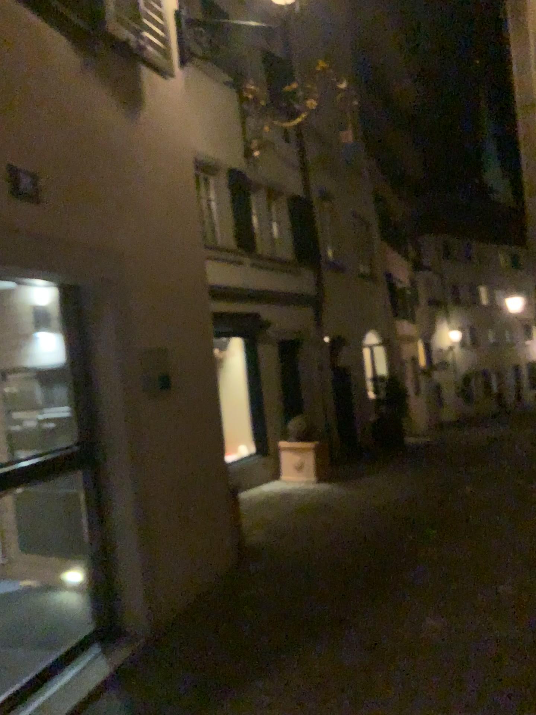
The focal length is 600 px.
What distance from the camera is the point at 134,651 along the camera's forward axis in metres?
3.37

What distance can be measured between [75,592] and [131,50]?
3820 mm

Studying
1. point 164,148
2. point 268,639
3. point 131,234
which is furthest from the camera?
point 164,148

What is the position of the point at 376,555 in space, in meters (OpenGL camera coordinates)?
(0.89, -1.66, -4.87)

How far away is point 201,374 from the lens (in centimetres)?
444

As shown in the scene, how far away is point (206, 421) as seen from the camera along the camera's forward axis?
4398mm

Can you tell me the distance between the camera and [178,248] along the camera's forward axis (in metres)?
4.36

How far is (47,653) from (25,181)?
2597 millimetres

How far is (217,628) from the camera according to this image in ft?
12.0

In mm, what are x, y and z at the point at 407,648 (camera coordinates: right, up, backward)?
(764, -1617, -3271)

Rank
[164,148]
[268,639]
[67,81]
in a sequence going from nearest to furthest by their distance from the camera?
[67,81] < [268,639] < [164,148]

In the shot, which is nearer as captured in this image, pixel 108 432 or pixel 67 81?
pixel 67 81

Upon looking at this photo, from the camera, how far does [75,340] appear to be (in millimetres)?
3697

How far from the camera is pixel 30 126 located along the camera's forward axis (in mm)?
2883

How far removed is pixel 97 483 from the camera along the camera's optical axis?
3.56m

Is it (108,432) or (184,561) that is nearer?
(108,432)

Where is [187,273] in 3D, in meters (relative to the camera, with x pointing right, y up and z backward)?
(-0.59, 0.56, -4.47)

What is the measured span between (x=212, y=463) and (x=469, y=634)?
6.64ft

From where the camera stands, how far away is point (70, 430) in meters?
3.65

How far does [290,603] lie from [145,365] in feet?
6.01

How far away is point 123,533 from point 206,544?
2.90ft

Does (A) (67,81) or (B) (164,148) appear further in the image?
(B) (164,148)

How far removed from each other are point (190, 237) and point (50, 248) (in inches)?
68.7
